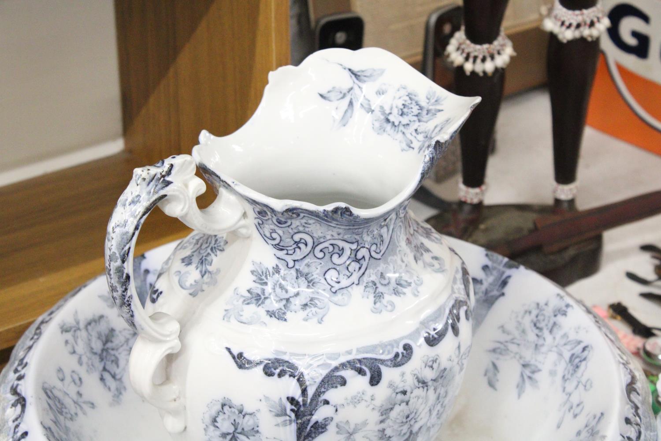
Q: Would you mind estimating how wide the jug handle at pixel (119, 266) is? Report lengths in cm. Roughly is fine. Just the number.
A: 10
Q: How much does the jug handle at pixel (119, 266) measure along its longest side? Report lengths in cm. Roughly is fine. Just the number.
A: 18
Q: Find the real distance, not the image one, between the jug spout at pixel (338, 135) and the jug neck at pixel (330, 239). Report lengths in cm. Roughly is fine. Just the number.
A: 13
Q: What's your best estimate of how long the jug spout at pixel (338, 135) is? Report lengths in cm. Roughly is fine. Just the number.
A: 22
Q: For this image, determine the depth of the jug spout at pixel (338, 135). Report lengths in cm. Roughly is fine. Just the number.
A: 93
